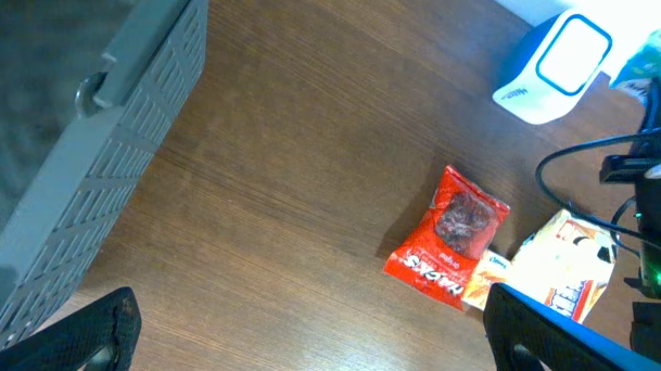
Q: need to line the fingers up with the red packet, which way, left or right?
A: right
Q: Tell me how much farther the gripper must advance to line up with the grey basket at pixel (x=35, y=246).
A: 5.0 cm
Q: Along the approach vector, what's the offset from the TCP to the red packet?
A: 28.5 cm
